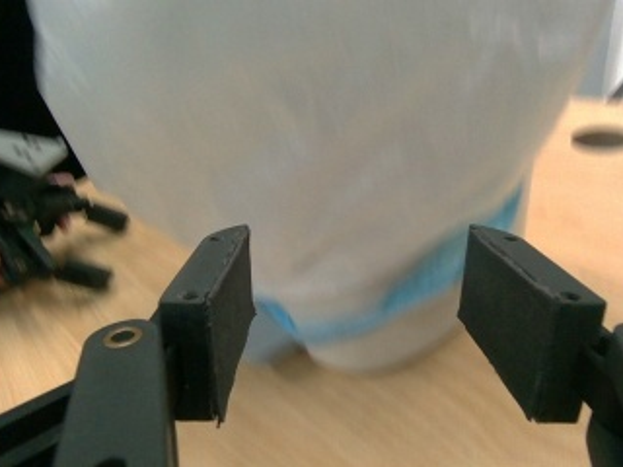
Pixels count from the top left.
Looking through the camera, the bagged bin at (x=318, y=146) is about 13.5 centimeters away.
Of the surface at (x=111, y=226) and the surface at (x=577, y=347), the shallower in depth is the surface at (x=577, y=347).
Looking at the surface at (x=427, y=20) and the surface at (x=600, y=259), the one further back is the surface at (x=600, y=259).
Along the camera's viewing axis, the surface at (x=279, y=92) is 12.3 centimeters out.
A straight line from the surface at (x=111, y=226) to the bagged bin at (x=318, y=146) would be 36.9 centimeters long.
